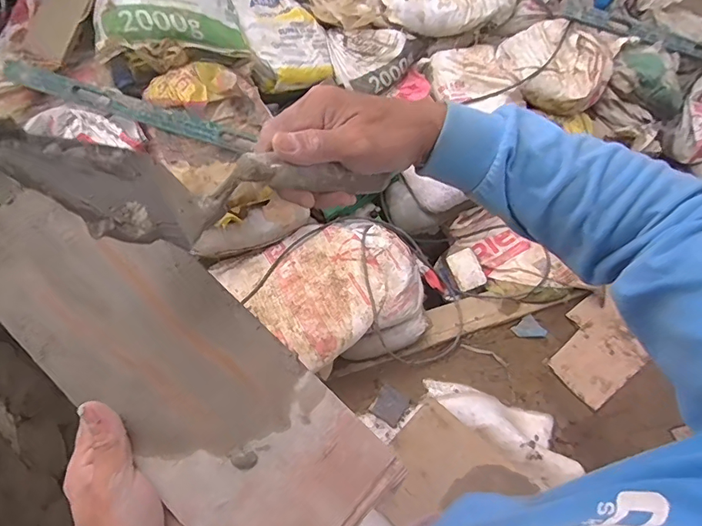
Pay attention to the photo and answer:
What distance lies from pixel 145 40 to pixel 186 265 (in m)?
1.311

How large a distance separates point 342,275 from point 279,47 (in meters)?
0.861

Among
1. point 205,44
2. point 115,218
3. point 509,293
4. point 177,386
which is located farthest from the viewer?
point 509,293

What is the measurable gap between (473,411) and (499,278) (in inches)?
21.58

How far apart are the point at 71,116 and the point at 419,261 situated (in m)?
1.259

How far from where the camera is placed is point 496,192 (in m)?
0.365

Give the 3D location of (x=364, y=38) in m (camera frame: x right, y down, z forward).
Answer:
(0.048, -0.850, 1.810)

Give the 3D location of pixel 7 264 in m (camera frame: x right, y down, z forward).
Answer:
(-0.248, 0.001, 0.317)

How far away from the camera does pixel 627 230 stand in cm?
36.1

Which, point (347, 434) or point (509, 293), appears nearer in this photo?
point (347, 434)

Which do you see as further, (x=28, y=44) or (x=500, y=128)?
(x=28, y=44)

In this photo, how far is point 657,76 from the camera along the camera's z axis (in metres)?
1.985

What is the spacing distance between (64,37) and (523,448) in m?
1.938

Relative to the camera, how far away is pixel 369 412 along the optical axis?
150.7cm

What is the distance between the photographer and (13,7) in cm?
160.7

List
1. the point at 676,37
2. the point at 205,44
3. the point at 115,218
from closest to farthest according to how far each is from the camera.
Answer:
the point at 115,218 → the point at 205,44 → the point at 676,37

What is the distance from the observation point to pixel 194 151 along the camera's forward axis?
1.353 meters

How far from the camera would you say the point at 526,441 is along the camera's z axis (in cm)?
140.8

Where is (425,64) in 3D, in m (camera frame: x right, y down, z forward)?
(0.283, -0.757, 1.838)

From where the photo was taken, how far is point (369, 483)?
0.991 ft

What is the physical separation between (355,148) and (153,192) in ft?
0.442

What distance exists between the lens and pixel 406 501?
1.319 m

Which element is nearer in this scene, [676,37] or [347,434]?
[347,434]
